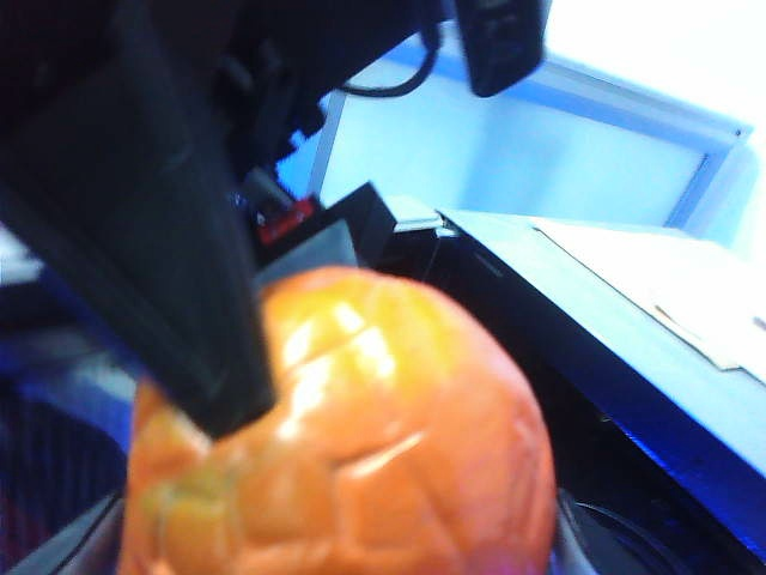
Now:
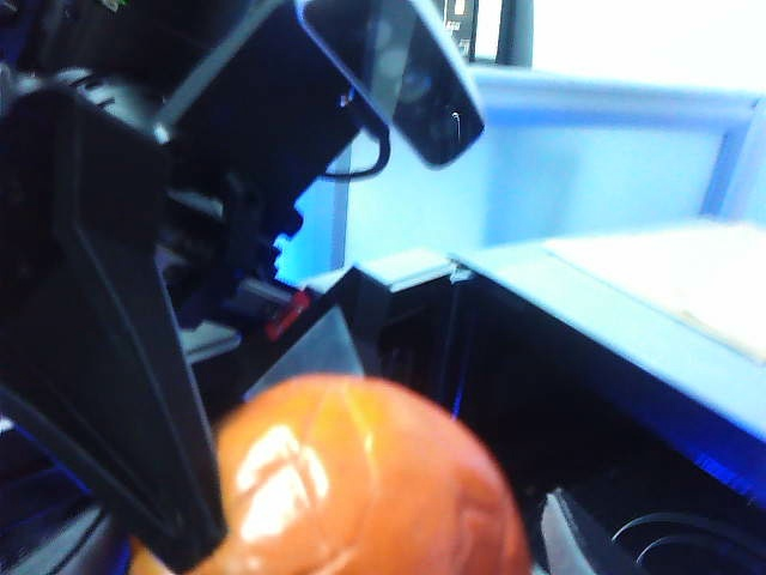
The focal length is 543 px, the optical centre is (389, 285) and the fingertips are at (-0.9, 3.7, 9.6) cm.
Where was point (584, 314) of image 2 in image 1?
[562, 291]
